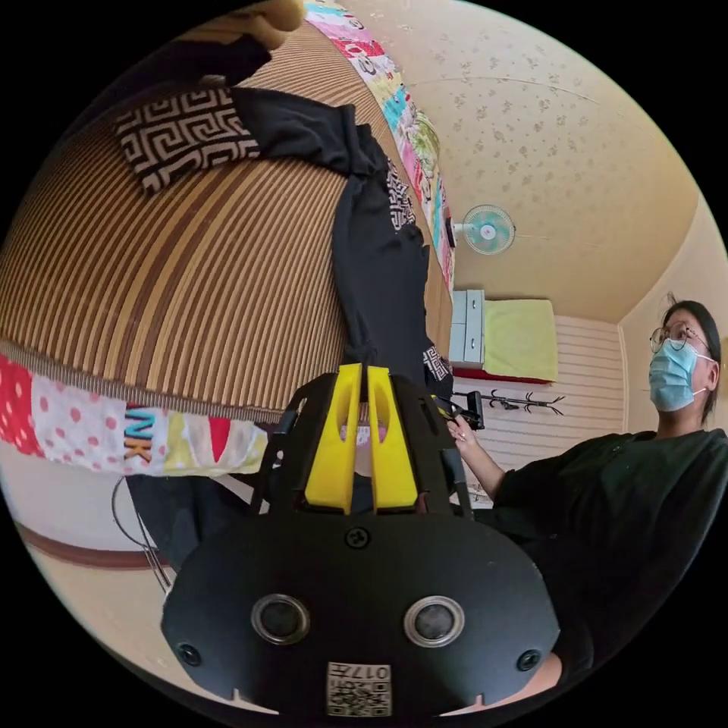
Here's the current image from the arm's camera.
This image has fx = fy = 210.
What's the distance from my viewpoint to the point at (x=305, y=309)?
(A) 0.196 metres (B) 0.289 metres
B

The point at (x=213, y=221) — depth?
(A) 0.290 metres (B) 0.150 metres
B

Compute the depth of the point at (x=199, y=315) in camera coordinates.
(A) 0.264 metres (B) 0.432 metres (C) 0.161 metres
C

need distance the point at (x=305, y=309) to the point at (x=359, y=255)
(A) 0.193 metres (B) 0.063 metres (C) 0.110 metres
A

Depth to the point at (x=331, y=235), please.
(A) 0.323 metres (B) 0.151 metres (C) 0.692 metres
A

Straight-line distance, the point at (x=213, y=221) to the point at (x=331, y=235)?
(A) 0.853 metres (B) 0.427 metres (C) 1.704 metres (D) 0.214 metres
D

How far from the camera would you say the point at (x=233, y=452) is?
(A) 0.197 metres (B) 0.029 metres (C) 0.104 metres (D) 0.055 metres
A

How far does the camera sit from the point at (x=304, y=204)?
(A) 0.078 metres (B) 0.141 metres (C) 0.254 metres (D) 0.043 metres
C

